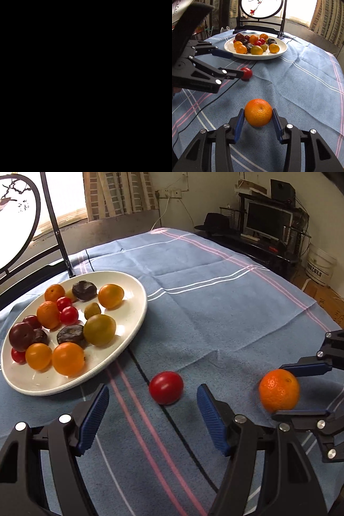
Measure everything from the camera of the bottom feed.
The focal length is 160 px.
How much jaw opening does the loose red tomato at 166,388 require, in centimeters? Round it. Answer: My estimate is 3cm.
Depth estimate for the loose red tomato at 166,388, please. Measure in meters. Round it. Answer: Its depth is about 0.14m.
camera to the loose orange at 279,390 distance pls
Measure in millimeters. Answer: I'd estimate 100mm.
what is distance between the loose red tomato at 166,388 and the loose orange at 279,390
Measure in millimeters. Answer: Around 100mm.
